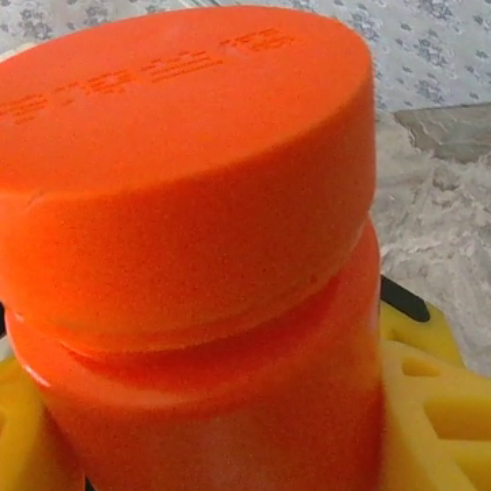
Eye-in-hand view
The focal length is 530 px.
Right now, the orange bottle at pixel x=186, y=258 is 52 mm from the gripper tips.
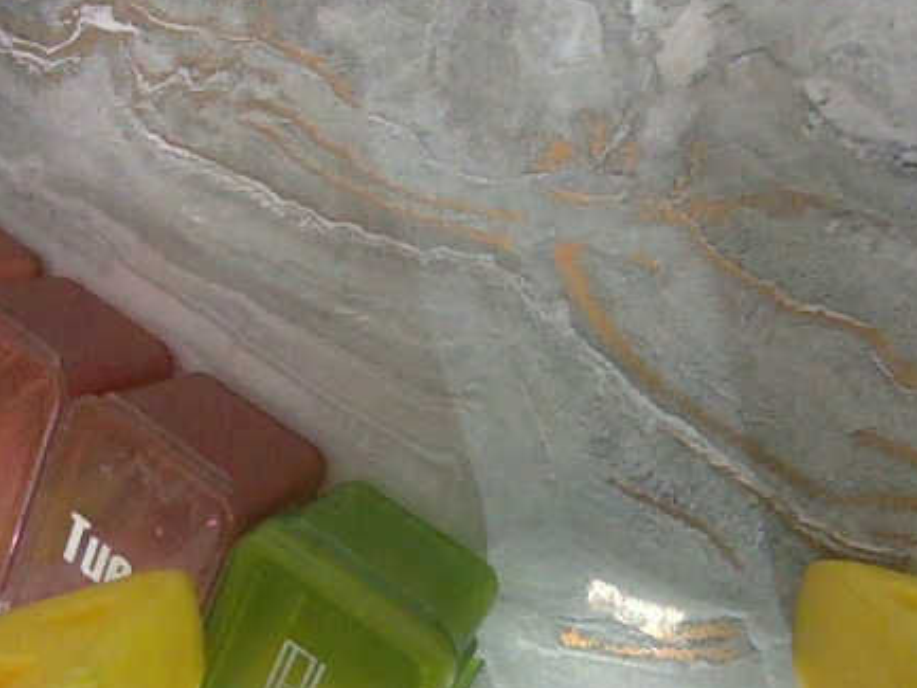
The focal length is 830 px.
Right now, the containers at pixel x=3, y=443 is 68 mm from the gripper tips.
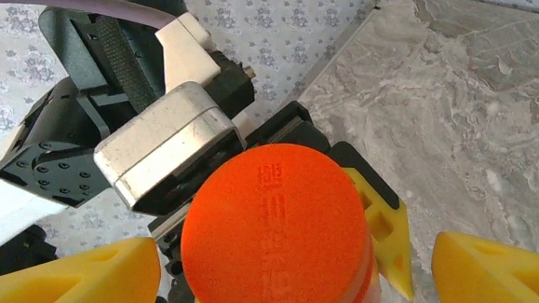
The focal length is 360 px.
Right now, the cap at pixel x=273, y=230 is 9 mm from the gripper tips.
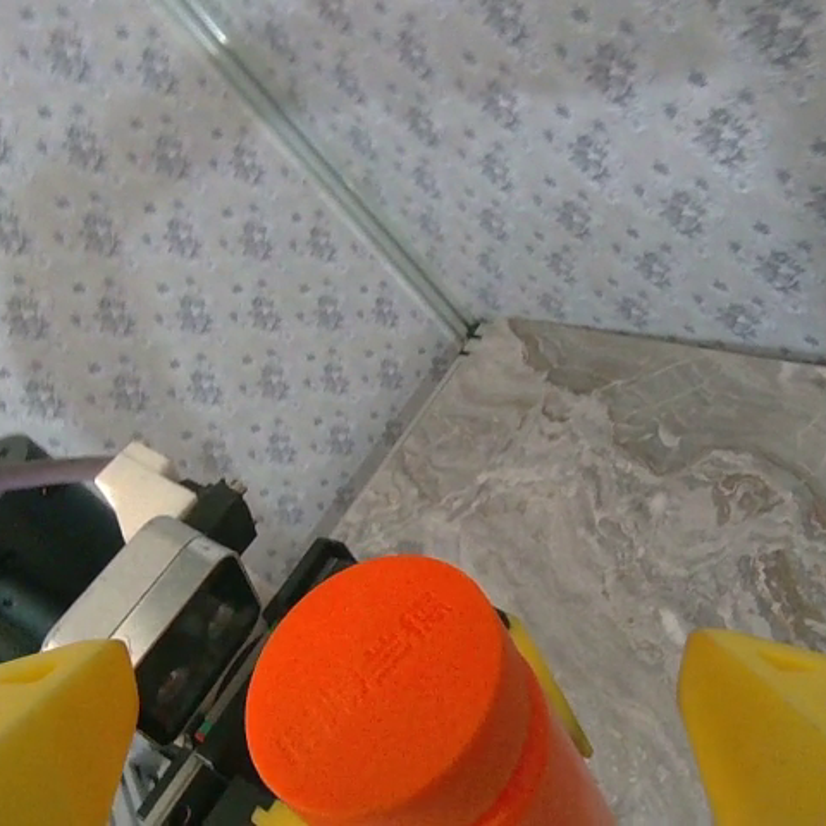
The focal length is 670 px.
Right now, the cap at pixel x=382, y=680 is 23 mm from the gripper tips.
